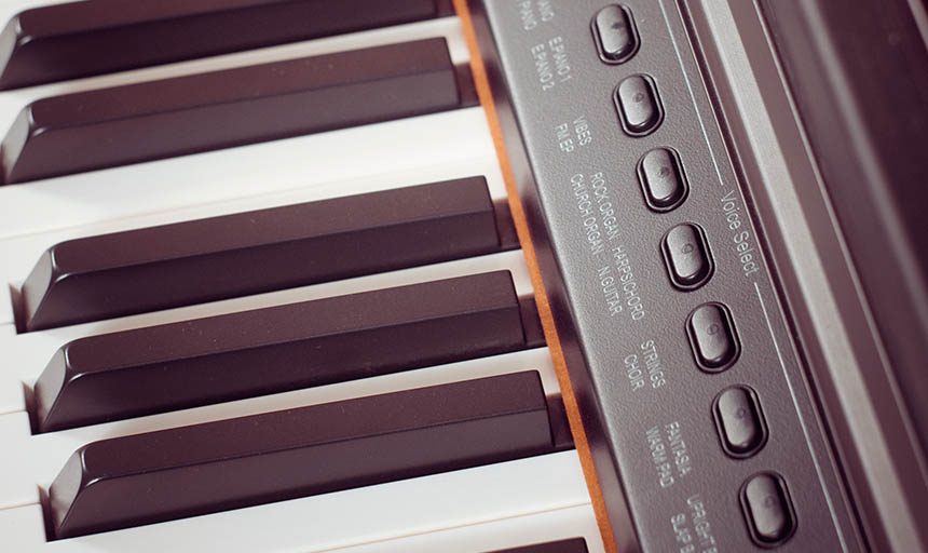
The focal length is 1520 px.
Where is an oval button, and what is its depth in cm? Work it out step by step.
Position in the image: (739, 421)
Endpoints: (733, 387), (747, 456)
Span in pixels = sqrt((747 - 733)**2 + (456 - 387)**2) = 70 px
Physical span ~ 1.2 cm
Depth = focal length * physical span / span in pixels = 1520 * 1.2 / 70 = 26.1 cm
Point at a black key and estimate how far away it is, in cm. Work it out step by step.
Position in the image: (281, 349)
Endpoints: (35, 392), (518, 306)
Span in pixels = sqrt((518 - 35)**2 + (392 - 306)**2) = 491 px
Physical span ~ 9.4 cm
Depth = focal length * physical span / span in pixels = 1520 * 9.4 / 491 = 29.1 cm
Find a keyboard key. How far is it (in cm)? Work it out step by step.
Position in the image: (300, 454)
Endpoints: (50, 497), (546, 410)
Span in pixels = sqrt((546 - 50)**2 + (497 - 410)**2) = 504 px
Physical span ~ 9.4 cm
Depth = focal length * physical span / span in pixels = 1520 * 9.4 / 504 = 28.3 cm
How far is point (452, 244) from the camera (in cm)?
30.1
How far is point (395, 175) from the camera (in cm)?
30.9
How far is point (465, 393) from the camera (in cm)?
28.7
